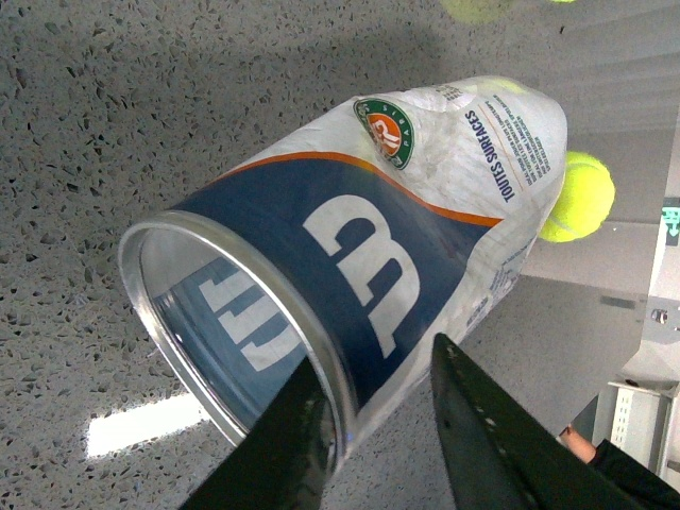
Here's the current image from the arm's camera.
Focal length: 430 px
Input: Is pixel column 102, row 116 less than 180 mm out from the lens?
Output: yes
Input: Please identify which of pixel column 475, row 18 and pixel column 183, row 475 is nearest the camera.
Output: Between pixel column 183, row 475 and pixel column 475, row 18, the nearer to the camera turns out to be pixel column 183, row 475.
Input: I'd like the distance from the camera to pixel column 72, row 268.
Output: The camera sees pixel column 72, row 268 at a depth of 123 mm.
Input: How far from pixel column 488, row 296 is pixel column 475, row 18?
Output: A string stretched from pixel column 475, row 18 to pixel column 488, row 296 would measure 203 mm.
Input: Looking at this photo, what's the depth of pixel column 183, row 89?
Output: In this image, the depth of pixel column 183, row 89 is roughly 137 mm.
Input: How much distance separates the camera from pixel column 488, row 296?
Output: The camera depth at pixel column 488, row 296 is 142 mm.
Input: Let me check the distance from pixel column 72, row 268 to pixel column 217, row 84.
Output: Straight-line distance, pixel column 72, row 268 to pixel column 217, row 84: 76 mm.
